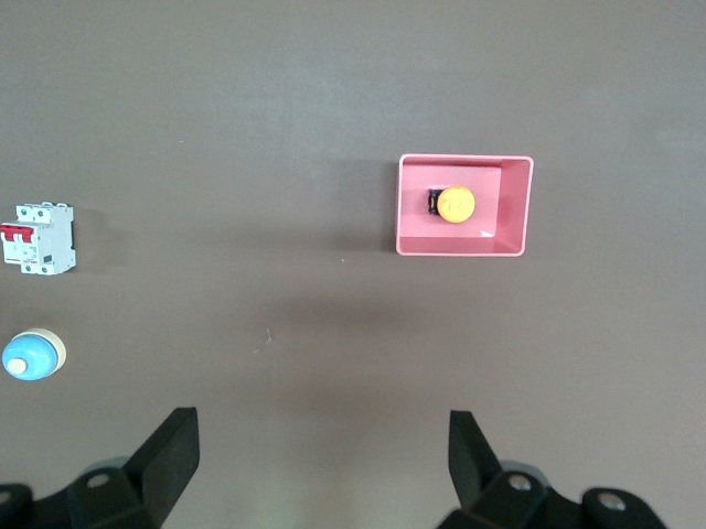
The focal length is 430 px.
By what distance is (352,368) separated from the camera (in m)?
0.57

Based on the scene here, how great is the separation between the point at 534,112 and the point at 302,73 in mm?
280

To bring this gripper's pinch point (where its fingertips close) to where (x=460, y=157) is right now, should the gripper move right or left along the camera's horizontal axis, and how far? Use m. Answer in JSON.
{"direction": "right", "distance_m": 0.123}

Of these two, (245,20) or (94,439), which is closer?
(245,20)

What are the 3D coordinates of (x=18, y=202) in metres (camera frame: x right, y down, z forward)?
(-0.403, -0.077, 0.505)

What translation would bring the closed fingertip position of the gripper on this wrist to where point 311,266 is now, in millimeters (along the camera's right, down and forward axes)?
(-45, -60, 377)

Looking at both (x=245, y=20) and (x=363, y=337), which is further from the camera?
(x=363, y=337)

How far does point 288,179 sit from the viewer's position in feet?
1.69

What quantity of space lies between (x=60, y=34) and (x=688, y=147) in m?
0.76

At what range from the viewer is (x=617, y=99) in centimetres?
51.3

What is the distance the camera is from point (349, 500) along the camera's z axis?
620 mm

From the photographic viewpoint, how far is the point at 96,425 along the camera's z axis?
1.888 feet

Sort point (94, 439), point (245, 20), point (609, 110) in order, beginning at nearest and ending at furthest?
point (245, 20) < point (609, 110) < point (94, 439)

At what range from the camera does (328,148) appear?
51.0 cm

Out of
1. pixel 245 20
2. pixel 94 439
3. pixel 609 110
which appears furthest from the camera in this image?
pixel 94 439

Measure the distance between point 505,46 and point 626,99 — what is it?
0.537 ft

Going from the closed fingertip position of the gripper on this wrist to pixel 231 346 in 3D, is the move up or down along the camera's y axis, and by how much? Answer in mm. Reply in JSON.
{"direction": "down", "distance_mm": 46}

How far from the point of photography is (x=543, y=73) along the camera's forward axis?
0.50 metres

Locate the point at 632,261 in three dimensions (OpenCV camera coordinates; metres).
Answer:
(0.367, -0.006, 0.561)

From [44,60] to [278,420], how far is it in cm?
51.8

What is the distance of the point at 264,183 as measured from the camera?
0.52 m

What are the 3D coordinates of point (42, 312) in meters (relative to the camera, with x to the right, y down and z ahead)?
(-0.398, 0.059, 0.537)

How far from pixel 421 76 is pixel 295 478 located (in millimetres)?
563

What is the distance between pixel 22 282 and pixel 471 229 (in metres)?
0.57

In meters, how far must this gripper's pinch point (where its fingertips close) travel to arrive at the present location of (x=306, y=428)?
0.46

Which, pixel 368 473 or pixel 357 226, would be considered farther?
pixel 368 473

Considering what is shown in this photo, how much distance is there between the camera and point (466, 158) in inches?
18.27
